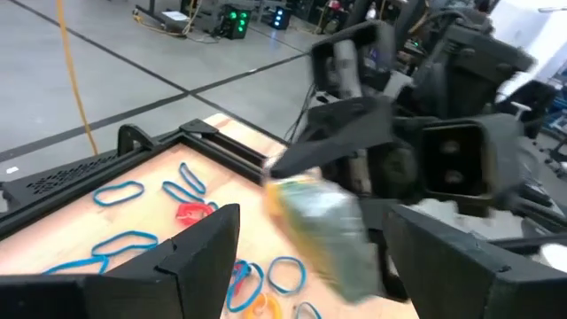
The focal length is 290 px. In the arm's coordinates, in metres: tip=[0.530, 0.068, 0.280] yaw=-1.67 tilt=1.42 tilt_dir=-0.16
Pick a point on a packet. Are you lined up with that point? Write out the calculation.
Packet: at (323, 225)
Going straight down, the gripper lands at: (309, 217)
Offset right in the image ≈ 0.006 m
Offset up in the image ≈ 0.000 m
Image right, in the arm's axes = (cos(yaw), sin(yaw)) = (cos(-1.67), sin(-1.67)) = (-0.099, -0.995)
Image up, in the arm's axes = (-sin(yaw), cos(yaw)) = (0.995, -0.099)
Move = offset right × image right + offset up × image up = 0.006 × (-0.099, -0.995) + 0.000 × (0.995, -0.099) = (-0.001, -0.006) m
Goal = tip + move = (0.530, 0.068) + (-0.001, -0.006) = (0.529, 0.062) m
Distance to move = √((-0.001)² + (-0.006)²) = 0.006 m
Lined up (within 0.02 m)? 0.006 < 0.02, so yes
